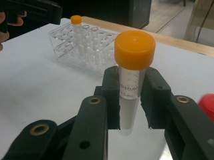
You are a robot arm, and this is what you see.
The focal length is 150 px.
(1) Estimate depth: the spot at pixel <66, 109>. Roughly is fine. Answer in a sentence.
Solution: The camera is 279 millimeters from the spot at pixel <66, 109>.
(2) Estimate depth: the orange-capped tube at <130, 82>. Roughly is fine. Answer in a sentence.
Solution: The camera is 77 millimeters from the orange-capped tube at <130, 82>.
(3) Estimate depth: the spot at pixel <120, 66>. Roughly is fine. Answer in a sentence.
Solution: The camera is 70 millimeters from the spot at pixel <120, 66>.
